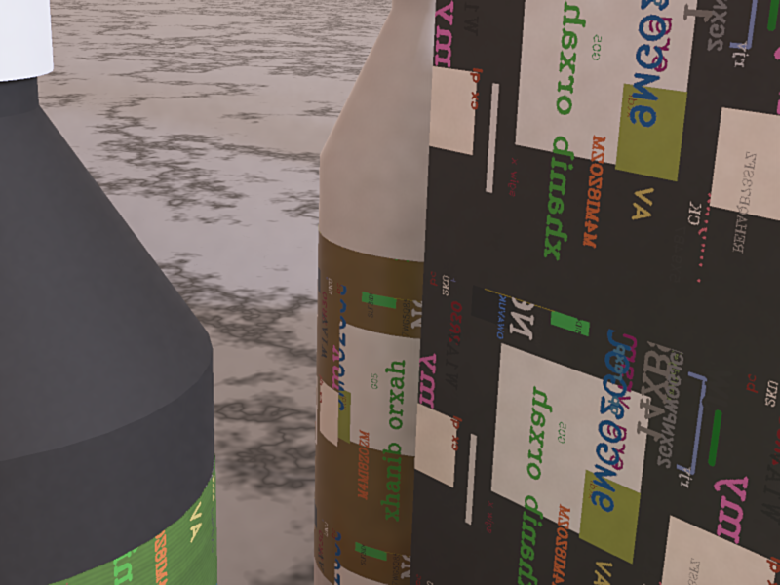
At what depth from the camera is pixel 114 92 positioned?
1221mm

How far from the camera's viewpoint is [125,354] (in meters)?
0.130

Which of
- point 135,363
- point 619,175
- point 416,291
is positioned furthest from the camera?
point 416,291

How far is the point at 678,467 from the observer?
179mm

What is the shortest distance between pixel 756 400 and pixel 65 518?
0.103 metres

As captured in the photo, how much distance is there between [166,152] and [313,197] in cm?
19.6

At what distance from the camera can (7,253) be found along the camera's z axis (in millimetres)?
123

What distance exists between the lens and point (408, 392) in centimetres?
24.7

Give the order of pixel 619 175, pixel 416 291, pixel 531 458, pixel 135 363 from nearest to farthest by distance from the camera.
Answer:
pixel 135 363 → pixel 619 175 → pixel 531 458 → pixel 416 291

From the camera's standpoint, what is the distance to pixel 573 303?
0.189 m

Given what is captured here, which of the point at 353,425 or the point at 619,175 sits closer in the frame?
the point at 619,175

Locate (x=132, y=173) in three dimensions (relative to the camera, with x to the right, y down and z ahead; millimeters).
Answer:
(-193, -89, 811)

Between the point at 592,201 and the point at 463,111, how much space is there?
32mm

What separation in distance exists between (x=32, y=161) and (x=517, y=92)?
0.090 m

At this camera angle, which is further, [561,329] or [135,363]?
[561,329]

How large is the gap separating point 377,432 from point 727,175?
11.6cm

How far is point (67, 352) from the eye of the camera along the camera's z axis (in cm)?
12.4

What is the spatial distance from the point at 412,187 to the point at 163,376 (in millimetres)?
110

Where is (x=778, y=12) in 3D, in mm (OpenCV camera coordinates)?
(54, -39, 152)

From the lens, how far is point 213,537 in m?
0.153

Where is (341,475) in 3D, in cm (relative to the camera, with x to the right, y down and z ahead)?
(-1.2, 4.4, 26.3)

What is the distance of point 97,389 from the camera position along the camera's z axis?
0.409 ft
